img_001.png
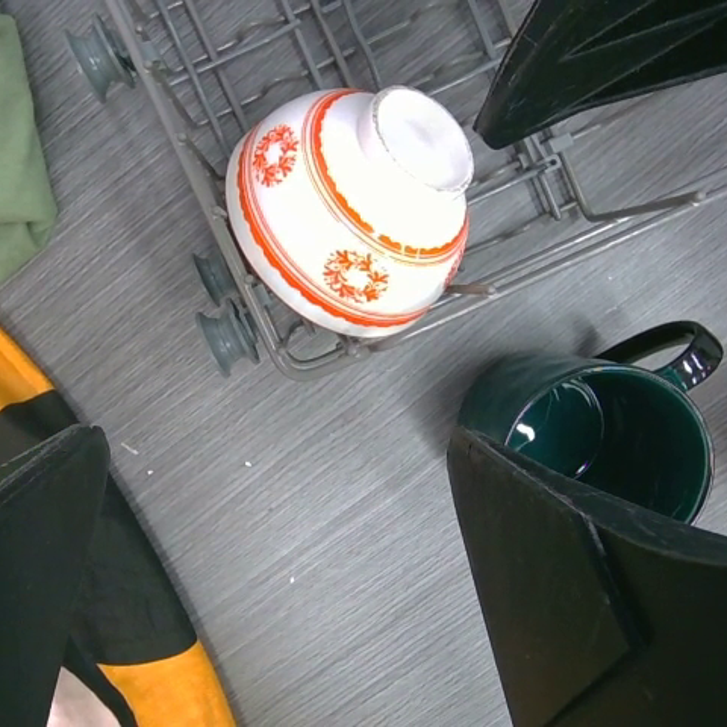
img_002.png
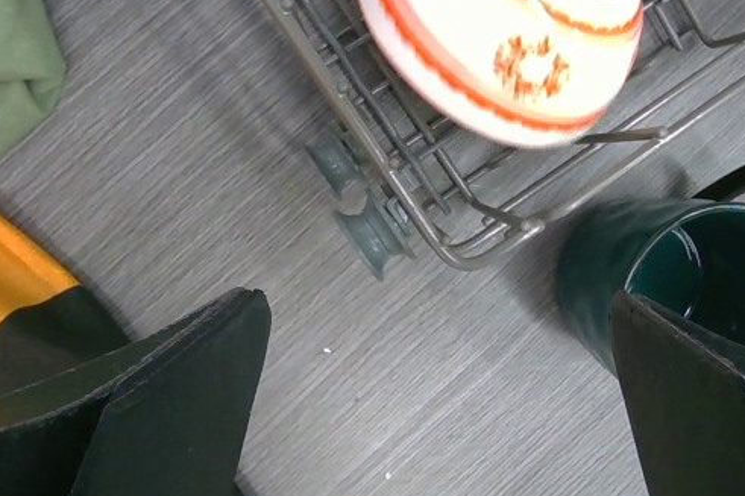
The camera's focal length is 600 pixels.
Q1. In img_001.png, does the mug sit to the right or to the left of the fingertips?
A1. Right.

